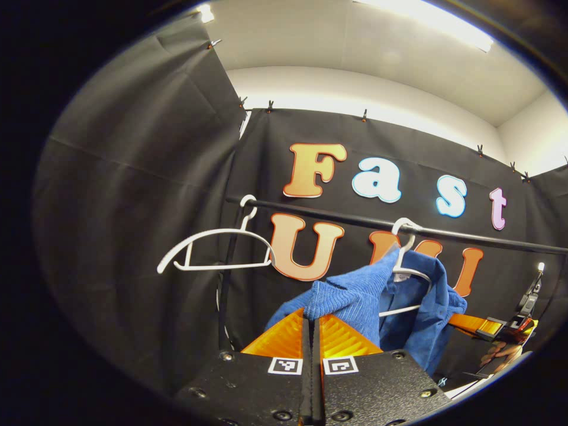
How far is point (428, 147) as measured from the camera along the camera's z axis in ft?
2.294

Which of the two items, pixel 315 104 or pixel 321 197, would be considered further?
pixel 315 104

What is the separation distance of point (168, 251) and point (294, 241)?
52.3 centimetres

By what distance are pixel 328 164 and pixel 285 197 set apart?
0.869ft

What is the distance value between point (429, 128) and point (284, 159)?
0.869m

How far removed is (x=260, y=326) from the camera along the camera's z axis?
0.864 meters

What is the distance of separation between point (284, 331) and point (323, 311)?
1.38 inches

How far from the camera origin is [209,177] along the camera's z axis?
821 mm

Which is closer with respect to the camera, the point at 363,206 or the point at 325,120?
the point at 363,206

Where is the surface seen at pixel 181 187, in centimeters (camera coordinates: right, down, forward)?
(-39.7, -10.7, 64.4)

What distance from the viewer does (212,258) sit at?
81.0cm

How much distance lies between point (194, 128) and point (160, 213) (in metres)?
0.393

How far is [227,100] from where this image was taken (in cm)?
79.1

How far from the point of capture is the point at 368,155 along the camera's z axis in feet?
2.604

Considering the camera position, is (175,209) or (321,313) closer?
(321,313)

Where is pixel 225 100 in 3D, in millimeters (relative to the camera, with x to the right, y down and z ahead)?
(-324, -643, 773)

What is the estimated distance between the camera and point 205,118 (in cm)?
67.7

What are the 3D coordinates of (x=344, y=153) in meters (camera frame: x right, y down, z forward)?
(0.279, -0.324, 0.824)

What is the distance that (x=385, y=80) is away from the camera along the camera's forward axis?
151.7 cm

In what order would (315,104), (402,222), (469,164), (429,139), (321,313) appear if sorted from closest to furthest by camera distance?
1. (321,313)
2. (402,222)
3. (469,164)
4. (429,139)
5. (315,104)

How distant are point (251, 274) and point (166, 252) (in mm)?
472

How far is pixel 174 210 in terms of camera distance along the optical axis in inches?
24.39

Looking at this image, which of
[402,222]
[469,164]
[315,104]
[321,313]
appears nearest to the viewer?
[321,313]
